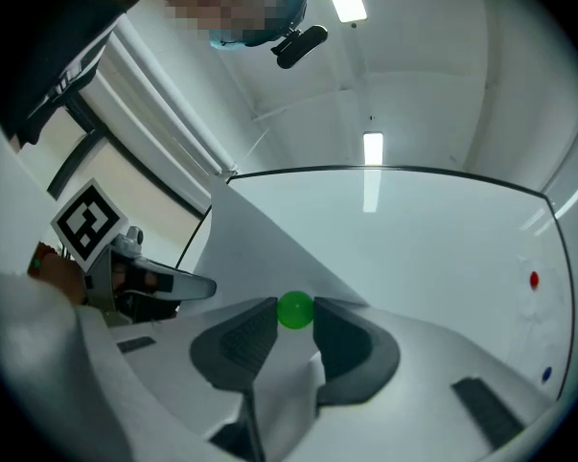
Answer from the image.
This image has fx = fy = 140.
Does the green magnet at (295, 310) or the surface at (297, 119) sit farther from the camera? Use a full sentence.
Between the surface at (297, 119) and the green magnet at (295, 310), the one that lies farther from the camera is the surface at (297, 119).
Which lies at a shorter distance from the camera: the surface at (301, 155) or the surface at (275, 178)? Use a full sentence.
Of the surface at (301, 155) and the surface at (275, 178), the camera is closer to the surface at (275, 178).
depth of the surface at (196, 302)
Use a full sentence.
The image puts the surface at (196, 302) at a depth of 14.3 centimeters.
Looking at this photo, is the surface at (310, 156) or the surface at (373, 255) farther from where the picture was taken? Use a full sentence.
For the surface at (310, 156) versus the surface at (373, 255), the deeper object is the surface at (310, 156).
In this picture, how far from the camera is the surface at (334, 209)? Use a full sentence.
The surface at (334, 209) has a depth from the camera of 31.5 centimeters.
